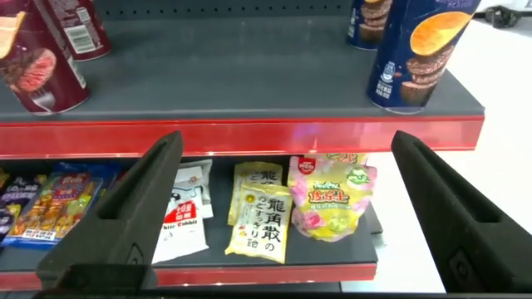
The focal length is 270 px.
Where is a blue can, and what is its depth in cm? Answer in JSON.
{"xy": [427, 23], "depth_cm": 23.3}
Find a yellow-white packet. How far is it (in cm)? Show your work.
Location: (259, 236)
Opposite edges: (255, 256), (266, 185)
Span in the image = √((266 − 255)² + (256 − 185)²) = 72 px
Physical span ≈ 18.6 cm
Depth = focal length × physical span ÷ span in the image = 270 × 18.6 ÷ 72 = 69.8 cm
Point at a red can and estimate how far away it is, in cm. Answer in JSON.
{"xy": [43, 78], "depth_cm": 26.6}
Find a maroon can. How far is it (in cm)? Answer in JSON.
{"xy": [91, 45], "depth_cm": 37.7}
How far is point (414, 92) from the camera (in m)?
0.28
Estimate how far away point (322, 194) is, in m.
0.58
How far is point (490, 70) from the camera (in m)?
1.97
